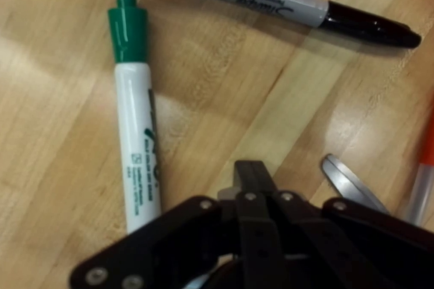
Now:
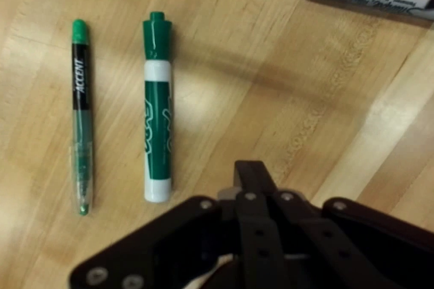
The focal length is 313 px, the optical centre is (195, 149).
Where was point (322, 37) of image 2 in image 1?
[179, 37]
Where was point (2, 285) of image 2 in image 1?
out of view
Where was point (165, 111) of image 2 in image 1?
moved
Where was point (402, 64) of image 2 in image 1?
[276, 77]
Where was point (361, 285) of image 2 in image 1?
on the gripper
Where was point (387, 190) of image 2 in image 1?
hidden
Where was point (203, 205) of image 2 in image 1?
on the gripper
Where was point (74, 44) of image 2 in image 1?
out of view
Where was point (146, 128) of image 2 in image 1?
moved
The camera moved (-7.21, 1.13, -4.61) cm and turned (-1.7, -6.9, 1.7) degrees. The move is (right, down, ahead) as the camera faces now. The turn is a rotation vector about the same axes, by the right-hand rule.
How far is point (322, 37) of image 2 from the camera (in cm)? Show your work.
In image 1: (179, 37)
Lens distortion: small
Without the rotation = (179, 37) rotated by (1.7, 6.9, -1.7) degrees = (213, 26)
Disparity in x = 213 - 322 = -109 px
Pixels from centre = 213 - 195 = 18 px
Depth = (focal length * move right - pixels from centre * move ahead) / disparity = (313 * (-7.21) - 18 * (-4.61)) / (-109) = (-2256.73 - (-82.98)) / (-109) = -2173.75 / (-109) = 19.9 cm
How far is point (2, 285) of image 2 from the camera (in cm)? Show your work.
In image 1: out of view, so can't triangulate
Depth by eye ≈ 26.2 cm
